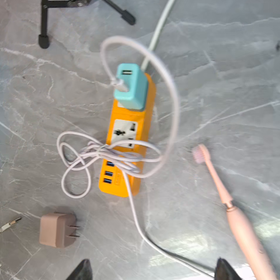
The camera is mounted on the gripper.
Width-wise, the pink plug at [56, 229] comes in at 51 mm.
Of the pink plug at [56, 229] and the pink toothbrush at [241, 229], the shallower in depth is the pink toothbrush.
